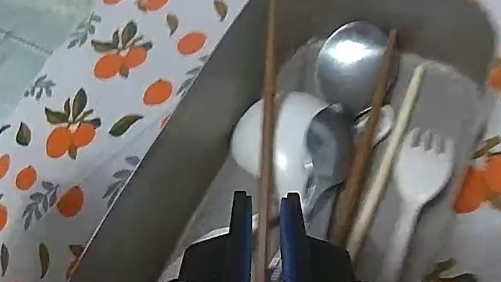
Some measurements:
Question: In which direction, left or right, would the white fork seen at (423, 170) travel across the frame if it were taken away from the middle?
Answer: right

Question: To centre the metal tray seen at (171, 202) by trimming the frame, which side should I trim, right or left?
Answer: right

Question: Is the white fork seen at (423, 170) closer to the image's left edge than to its right edge?
Answer: no

Question: If this photo were cut into a left photo and a right photo, which one, left or right, would the metal tray seen at (171, 202) mostly be missing from?
Answer: right

Question: Would nudging the camera rightward bring the metal spoon seen at (346, 69) closer to the middle of the view?
Answer: yes

